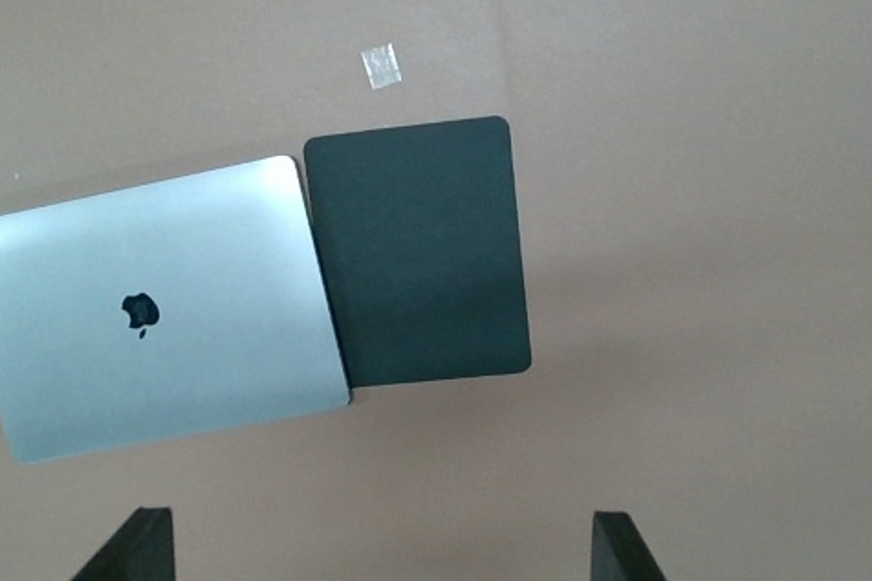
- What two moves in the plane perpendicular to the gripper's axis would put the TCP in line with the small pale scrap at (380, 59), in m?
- It's 0.028 m to the left and 0.181 m up in the gripper's frame.
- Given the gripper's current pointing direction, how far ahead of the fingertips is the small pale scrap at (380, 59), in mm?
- 399 mm or so.
